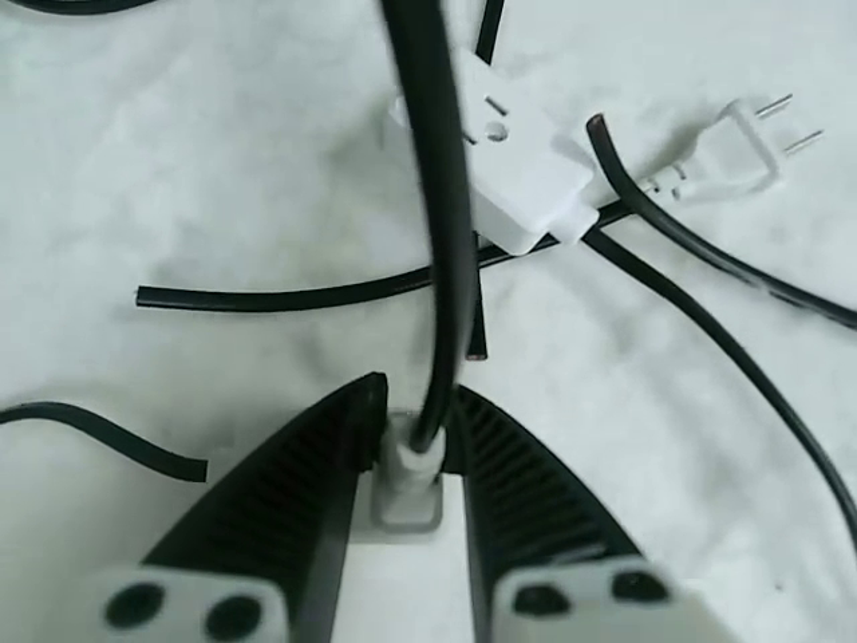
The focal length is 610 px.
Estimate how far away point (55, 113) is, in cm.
17.9
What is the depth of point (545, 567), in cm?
8.2
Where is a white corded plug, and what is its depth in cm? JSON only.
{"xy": [733, 160], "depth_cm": 16.0}
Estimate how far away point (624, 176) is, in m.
0.155
